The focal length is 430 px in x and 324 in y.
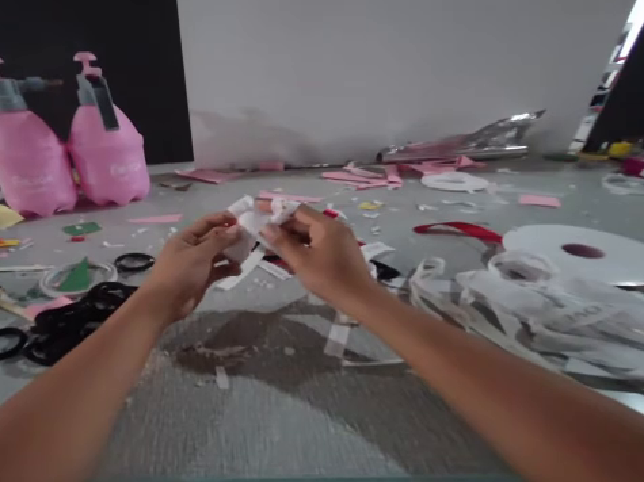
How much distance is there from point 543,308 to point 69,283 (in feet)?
1.588

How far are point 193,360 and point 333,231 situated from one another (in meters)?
0.189

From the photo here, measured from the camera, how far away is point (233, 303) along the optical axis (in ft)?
1.451

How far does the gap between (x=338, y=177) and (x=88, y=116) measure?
19.45 inches

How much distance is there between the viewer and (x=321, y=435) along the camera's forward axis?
302 mm

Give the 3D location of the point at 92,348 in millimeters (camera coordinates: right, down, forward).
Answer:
(-163, 103, 276)

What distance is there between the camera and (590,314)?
1.441ft

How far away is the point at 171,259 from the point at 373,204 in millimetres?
464

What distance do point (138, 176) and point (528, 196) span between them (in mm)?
651

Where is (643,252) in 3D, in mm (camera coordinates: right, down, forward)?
(333, 16, 575)

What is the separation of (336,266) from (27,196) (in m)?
0.548

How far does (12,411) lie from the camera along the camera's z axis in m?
0.220

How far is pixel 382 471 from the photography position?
285 millimetres

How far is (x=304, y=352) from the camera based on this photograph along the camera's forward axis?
1.246ft

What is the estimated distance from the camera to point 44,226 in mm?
601

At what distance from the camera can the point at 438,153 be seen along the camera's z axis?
98.4 centimetres

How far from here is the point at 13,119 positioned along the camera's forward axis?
0.552 meters

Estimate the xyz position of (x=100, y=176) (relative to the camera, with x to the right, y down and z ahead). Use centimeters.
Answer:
(-36.2, -14.4, 64.3)
